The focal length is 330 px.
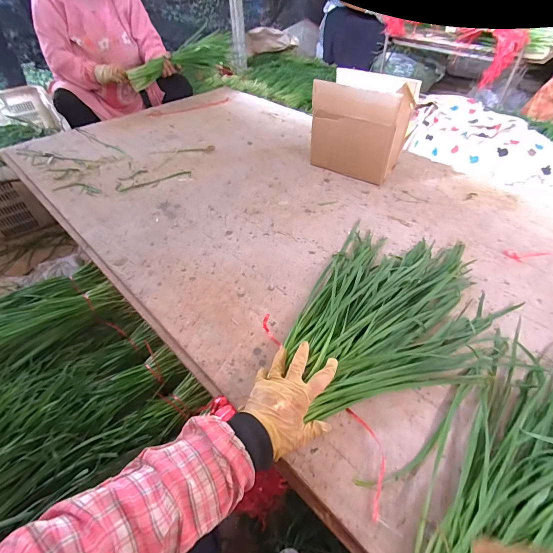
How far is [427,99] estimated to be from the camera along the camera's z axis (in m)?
1.67

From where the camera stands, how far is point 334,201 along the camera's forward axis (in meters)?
0.86

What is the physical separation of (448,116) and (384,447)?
62.28 inches

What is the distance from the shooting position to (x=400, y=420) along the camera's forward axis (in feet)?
1.52

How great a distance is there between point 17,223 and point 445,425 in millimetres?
1620

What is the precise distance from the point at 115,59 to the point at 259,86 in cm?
84.6

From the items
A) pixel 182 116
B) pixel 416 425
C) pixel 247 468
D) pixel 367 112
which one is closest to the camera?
pixel 247 468

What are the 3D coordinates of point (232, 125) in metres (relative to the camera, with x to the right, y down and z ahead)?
(-0.161, -0.550, 1.213)

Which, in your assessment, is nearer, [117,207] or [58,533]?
[58,533]

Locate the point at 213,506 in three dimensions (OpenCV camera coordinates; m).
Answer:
(-0.061, 0.223, 0.323)

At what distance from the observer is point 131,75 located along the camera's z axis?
52.42 inches

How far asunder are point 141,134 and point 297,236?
74.7cm

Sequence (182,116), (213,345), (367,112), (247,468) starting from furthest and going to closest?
(182,116) → (367,112) → (213,345) → (247,468)

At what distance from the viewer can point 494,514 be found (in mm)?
366

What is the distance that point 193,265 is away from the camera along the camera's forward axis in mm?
699

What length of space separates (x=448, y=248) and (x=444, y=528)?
0.52 m

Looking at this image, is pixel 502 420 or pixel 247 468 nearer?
pixel 247 468

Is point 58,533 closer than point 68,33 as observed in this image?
Yes

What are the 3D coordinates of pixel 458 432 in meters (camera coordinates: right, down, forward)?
(0.248, 0.212, 0.455)

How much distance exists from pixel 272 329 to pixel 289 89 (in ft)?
6.57

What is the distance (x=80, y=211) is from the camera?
835 mm

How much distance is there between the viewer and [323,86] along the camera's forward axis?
0.84m

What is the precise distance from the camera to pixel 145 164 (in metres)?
1.01
